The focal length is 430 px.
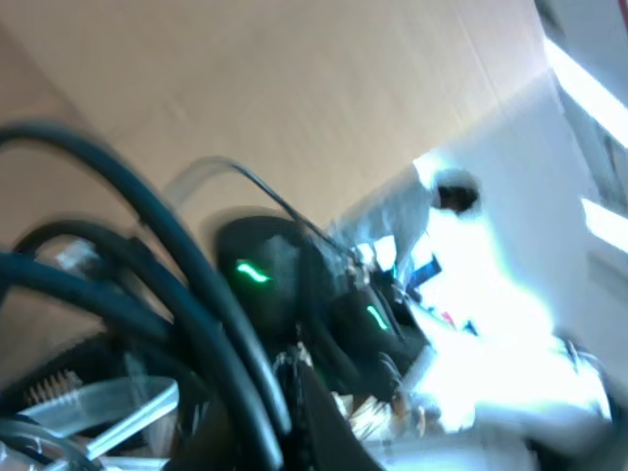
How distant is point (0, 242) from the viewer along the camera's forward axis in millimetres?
422

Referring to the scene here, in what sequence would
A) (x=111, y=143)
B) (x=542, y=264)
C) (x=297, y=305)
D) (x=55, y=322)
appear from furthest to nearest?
(x=542, y=264) → (x=111, y=143) → (x=55, y=322) → (x=297, y=305)

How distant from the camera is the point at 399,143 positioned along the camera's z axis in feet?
2.78

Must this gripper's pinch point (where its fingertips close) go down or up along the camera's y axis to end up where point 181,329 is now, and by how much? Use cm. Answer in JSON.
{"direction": "up", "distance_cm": 1.7}

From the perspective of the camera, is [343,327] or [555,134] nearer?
[343,327]

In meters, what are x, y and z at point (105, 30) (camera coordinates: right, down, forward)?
(-0.354, -0.348, 0.689)

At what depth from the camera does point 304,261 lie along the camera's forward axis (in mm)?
253

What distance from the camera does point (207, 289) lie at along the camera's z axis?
0.08 meters

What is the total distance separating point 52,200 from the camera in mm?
541

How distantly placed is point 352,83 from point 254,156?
8.93 inches

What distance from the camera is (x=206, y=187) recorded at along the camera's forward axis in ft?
2.75

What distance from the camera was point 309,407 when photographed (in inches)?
2.83

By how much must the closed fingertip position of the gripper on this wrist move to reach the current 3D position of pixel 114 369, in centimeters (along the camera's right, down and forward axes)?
(-11.2, 4.7, 15.2)

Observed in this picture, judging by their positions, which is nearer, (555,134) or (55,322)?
(55,322)

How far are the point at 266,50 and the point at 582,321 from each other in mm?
4043

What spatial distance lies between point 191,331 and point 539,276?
3970 millimetres

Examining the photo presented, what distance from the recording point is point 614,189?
318.0cm

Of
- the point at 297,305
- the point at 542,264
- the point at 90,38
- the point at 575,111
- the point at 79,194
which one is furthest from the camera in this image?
the point at 542,264

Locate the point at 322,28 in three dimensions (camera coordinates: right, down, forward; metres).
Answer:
(0.013, -0.358, 0.736)

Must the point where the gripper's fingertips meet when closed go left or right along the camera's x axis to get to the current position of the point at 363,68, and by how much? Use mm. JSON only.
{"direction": "right", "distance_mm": 96}

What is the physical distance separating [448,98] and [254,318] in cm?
71.3

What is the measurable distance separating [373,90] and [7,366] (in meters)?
0.70

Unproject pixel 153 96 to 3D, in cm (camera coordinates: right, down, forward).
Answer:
(-29.1, -25.3, 74.7)

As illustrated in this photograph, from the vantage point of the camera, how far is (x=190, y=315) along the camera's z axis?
0.07m

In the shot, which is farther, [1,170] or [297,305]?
[1,170]

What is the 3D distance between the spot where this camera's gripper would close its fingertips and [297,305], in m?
0.17

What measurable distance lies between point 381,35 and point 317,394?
0.79m
